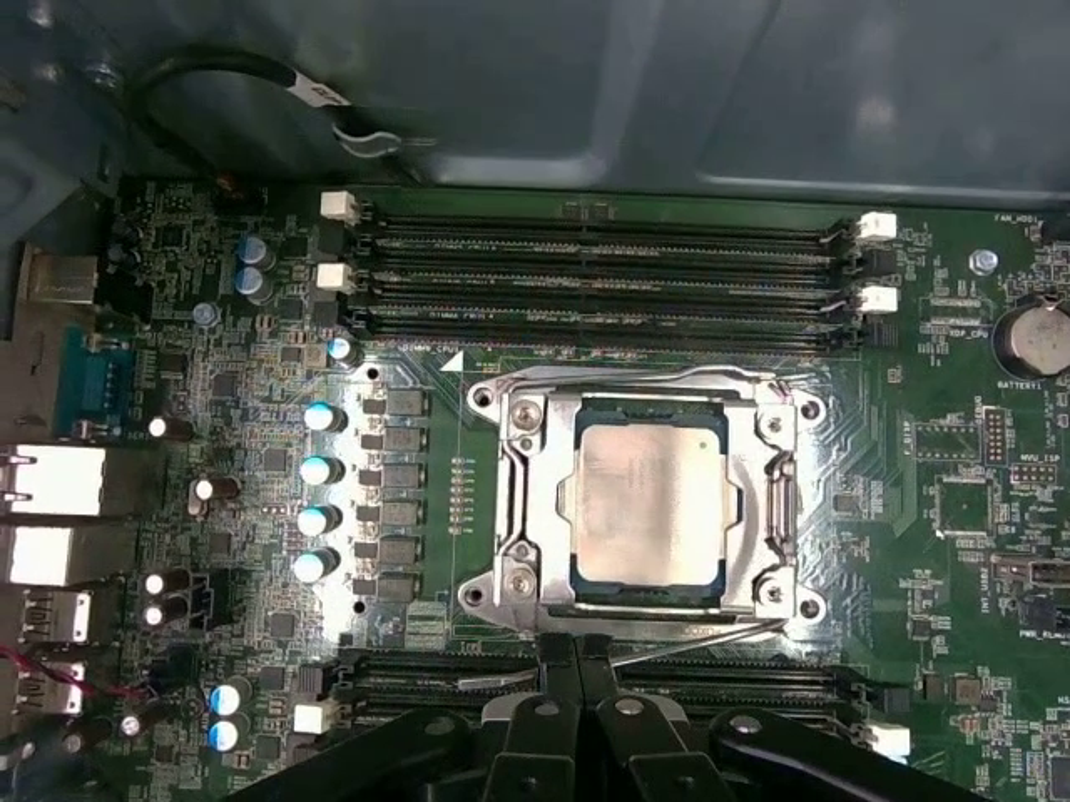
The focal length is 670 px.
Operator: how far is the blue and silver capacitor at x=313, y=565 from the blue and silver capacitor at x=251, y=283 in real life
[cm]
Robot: The vector from the blue and silver capacitor at x=251, y=283 to the blue and silver capacitor at x=313, y=565 has a length of 8.0 centimetres.
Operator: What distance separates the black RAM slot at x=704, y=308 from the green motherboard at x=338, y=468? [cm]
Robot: Taking depth into account, the black RAM slot at x=704, y=308 and the green motherboard at x=338, y=468 are 11.4 centimetres apart.
